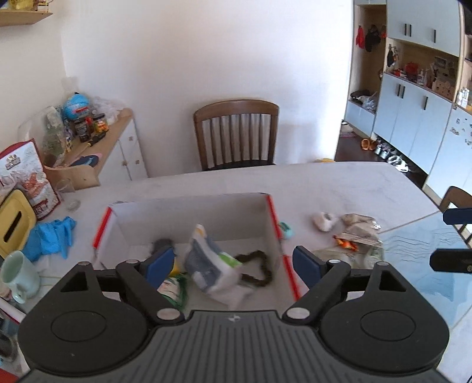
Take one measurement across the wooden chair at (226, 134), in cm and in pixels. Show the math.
True size ≈ 43.7 cm
Endpoints: (195, 137), (277, 130)
Size in the image = √((277 − 195)² + (137 − 130)²) = 82 px
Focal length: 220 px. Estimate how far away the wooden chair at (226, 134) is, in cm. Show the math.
Distance from the camera = focal length × true size / size in the image = 220 × 43.7 / 82 = 117.2 cm
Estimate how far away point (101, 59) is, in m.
0.806
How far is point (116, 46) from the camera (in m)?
0.791
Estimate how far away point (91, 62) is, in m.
0.799
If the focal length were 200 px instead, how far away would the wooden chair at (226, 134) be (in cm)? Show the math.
Distance from the camera = focal length × true size / size in the image = 200 × 43.7 / 82 = 106.6 cm
